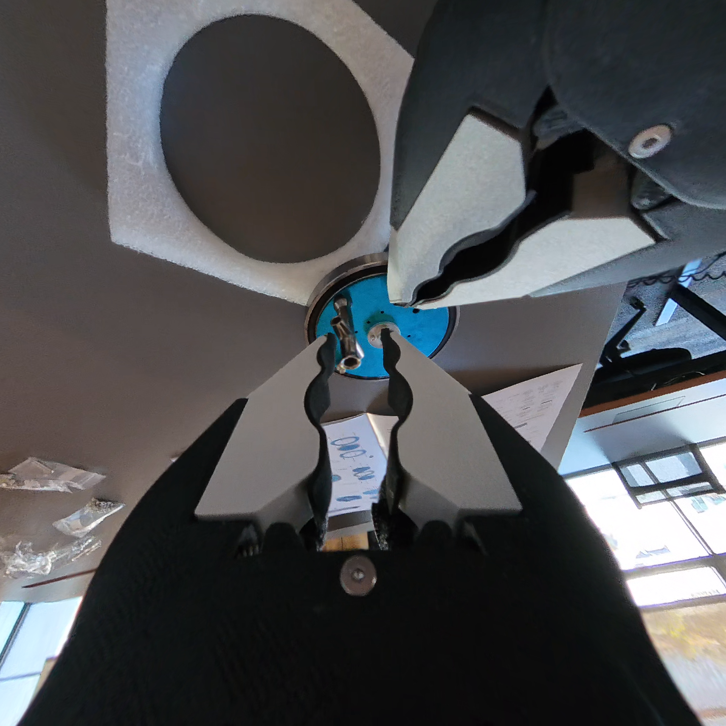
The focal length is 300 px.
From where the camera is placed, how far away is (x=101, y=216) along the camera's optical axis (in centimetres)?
14.2

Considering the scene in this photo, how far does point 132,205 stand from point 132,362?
4.86 inches

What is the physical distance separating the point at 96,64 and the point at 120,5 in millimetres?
27

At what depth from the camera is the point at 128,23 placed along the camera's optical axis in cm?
9.3

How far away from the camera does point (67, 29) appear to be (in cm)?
10.0

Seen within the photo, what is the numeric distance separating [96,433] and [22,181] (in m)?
0.216

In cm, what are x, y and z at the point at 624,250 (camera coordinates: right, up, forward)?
(7.3, 3.2, 8.5)

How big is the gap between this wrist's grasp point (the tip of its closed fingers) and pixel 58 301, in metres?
0.172

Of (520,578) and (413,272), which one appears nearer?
(520,578)

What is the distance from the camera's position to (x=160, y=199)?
13.0 cm

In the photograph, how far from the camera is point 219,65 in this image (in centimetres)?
11.1

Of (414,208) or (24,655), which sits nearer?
(414,208)

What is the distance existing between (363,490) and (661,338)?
110.47 inches

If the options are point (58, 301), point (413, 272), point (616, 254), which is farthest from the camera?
point (58, 301)

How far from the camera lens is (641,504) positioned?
5.480 ft

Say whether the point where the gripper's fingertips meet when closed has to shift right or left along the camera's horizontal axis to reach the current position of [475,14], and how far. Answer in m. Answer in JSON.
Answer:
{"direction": "right", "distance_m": 0.020}

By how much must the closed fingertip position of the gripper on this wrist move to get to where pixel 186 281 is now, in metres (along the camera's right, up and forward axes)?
(-0.098, 0.033, 0.019)

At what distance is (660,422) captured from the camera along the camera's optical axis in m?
1.404

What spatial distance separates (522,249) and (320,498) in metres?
0.093

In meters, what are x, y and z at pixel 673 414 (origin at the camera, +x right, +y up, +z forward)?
(1.392, -0.233, 1.366)

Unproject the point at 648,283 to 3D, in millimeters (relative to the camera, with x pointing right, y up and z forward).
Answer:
(1627, 456, 1737)

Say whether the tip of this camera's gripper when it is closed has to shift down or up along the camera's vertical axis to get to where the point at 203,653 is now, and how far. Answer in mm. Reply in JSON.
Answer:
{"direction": "down", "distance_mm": 53}

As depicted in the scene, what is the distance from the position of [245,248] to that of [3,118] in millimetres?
92

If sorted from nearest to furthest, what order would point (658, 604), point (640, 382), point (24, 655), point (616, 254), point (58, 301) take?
point (616, 254)
point (58, 301)
point (640, 382)
point (658, 604)
point (24, 655)

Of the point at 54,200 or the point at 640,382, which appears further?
the point at 640,382

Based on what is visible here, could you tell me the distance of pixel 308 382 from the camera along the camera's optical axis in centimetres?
10.0

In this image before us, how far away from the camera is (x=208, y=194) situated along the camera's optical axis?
14.1 cm
